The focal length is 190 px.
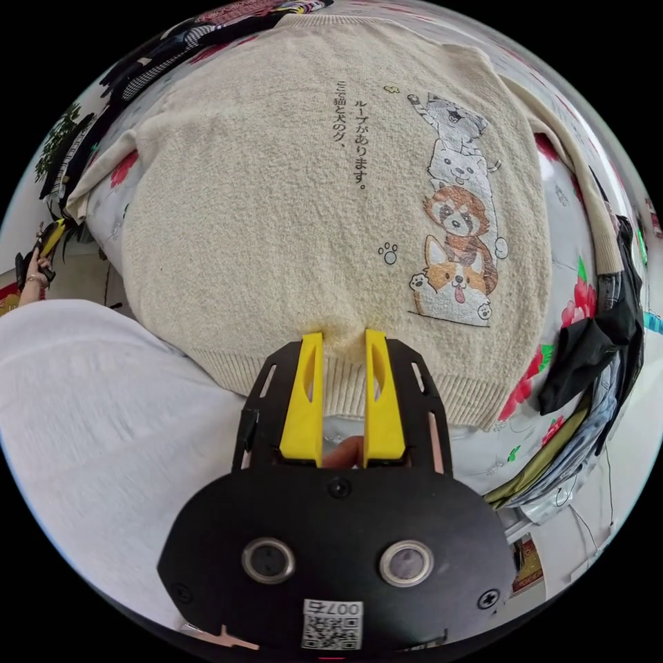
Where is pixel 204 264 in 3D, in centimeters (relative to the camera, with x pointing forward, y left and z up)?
(17.4, 13.8, 7.9)

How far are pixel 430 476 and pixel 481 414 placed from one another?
0.761ft

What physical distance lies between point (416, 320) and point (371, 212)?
0.362 ft

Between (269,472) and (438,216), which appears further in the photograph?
(438,216)

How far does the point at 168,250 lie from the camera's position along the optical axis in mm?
170

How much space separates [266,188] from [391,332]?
0.614 feet

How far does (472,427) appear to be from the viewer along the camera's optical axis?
0.217 m

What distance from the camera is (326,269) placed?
17.1cm

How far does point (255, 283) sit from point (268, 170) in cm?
11.8

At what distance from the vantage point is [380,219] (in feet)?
0.511

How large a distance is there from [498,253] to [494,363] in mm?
124

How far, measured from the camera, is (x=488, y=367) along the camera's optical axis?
181 millimetres

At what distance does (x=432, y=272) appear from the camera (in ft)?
0.535

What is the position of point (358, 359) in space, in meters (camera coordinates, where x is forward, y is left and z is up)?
(0.191, -0.025, -0.020)

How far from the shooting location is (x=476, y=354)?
17.9 cm

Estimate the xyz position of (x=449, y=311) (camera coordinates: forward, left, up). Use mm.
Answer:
(168, -112, 27)

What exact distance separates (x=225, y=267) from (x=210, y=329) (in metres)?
0.071

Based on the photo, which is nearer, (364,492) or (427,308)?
(364,492)

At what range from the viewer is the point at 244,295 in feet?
0.595

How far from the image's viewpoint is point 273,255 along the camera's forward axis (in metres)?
0.168
